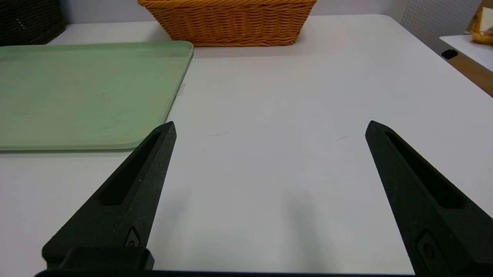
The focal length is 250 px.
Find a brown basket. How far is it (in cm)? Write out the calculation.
Pixel: (208, 22)
Endpoints: (159, 23), (303, 23)
Span in pixels = 303 - 159 = 144 px
Actual span ~ 24.1 cm
Distance = focal length * actual span / span in pixels = 250 * 24.1 / 144 = 41.8 cm
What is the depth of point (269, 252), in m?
0.17
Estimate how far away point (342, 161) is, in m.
0.24
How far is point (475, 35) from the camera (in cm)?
100.4
